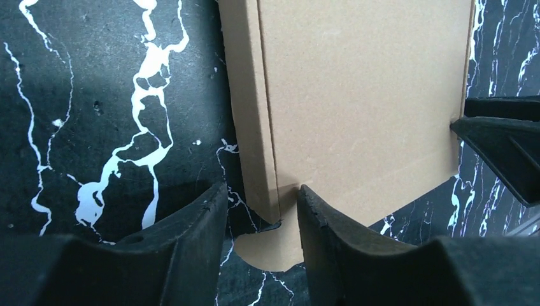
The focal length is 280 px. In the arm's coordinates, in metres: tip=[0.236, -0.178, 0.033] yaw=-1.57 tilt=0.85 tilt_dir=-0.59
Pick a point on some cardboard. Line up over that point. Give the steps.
Cardboard: pixel (348, 68)
Going straight down, the gripper lands at: (260, 188)
Error right in the picture ≈ 0.049 m
Error up in the picture ≈ 0.064 m
Picture right, in the arm's axes = (cos(yaw), sin(yaw)) = (cos(-1.57), sin(-1.57)) = (0.001, -1.000)
Picture up, in the arm's axes = (-sin(yaw), cos(yaw)) = (1.000, 0.001)
Move = error right · picture right + error up · picture up = 0.049 · (0.001, -1.000) + 0.064 · (1.000, 0.001) = (0.064, -0.049) m
Goal = tip + move = (0.236, -0.178) + (0.064, -0.049) = (0.300, -0.227) m
Distance to move = √(0.064² + (-0.049)²) = 0.081 m
Lined up before the move (within 0.02 m)? 0.081 ≥ 0.02, so no
